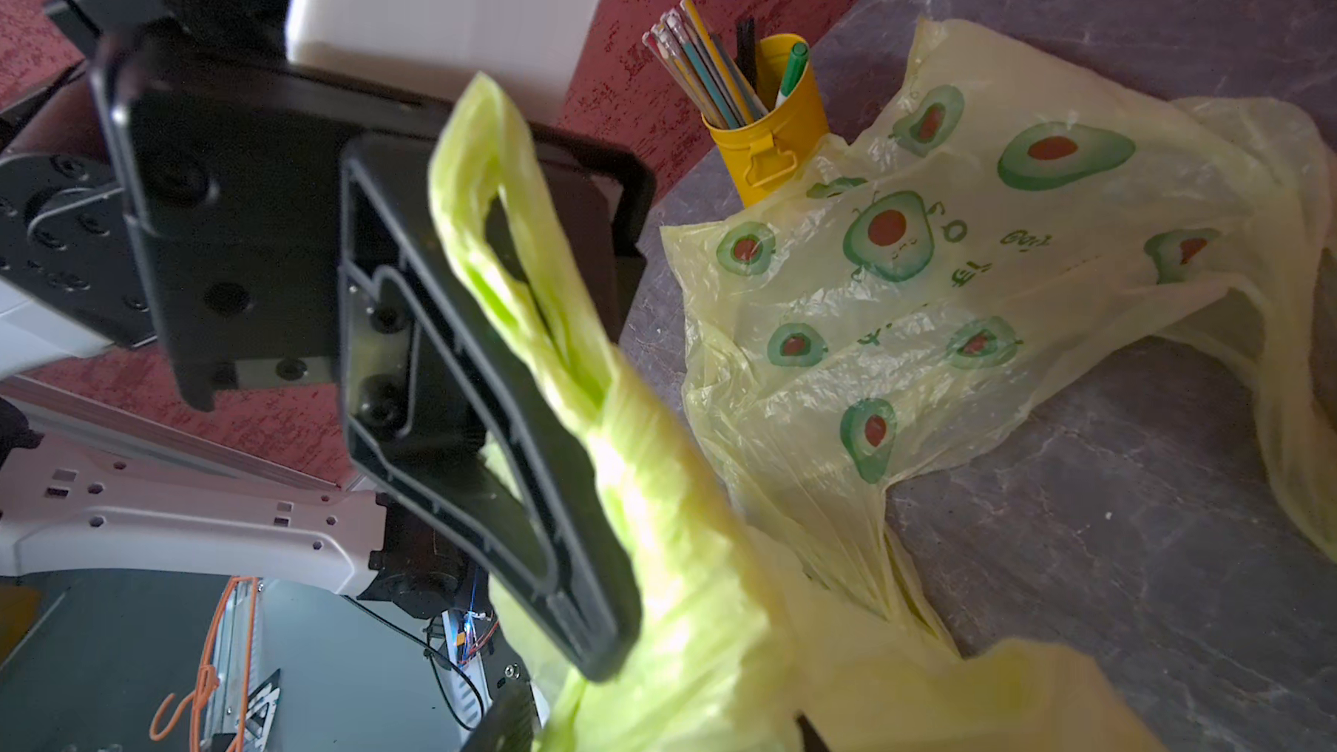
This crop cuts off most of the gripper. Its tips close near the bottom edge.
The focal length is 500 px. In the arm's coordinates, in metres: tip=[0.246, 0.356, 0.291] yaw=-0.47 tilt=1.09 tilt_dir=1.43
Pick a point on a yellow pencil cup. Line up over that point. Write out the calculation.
Yellow pencil cup: at (767, 148)
Going straight down, the gripper lands at: (636, 717)
Offset right in the image ≈ 0.021 m
Offset up in the image ≈ 0.383 m
Image right, in the arm's axes = (cos(yaw), sin(yaw)) = (cos(-0.47), sin(-0.47)) = (0.892, -0.453)
Image up, in the arm's axes = (-sin(yaw), cos(yaw)) = (0.453, 0.892)
Move = offset right * image right + offset up * image up = 0.021 * (0.892, -0.453) + 0.383 * (0.453, 0.892) = (0.192, 0.332) m
New position = tip + move = (0.246, 0.356) + (0.192, 0.332) = (0.438, 0.688) m
Distance to move = sqrt(0.192^2 + 0.332^2) = 0.384 m
Already lined up (within 0.02 m)? 0.384 >= 0.02, so no
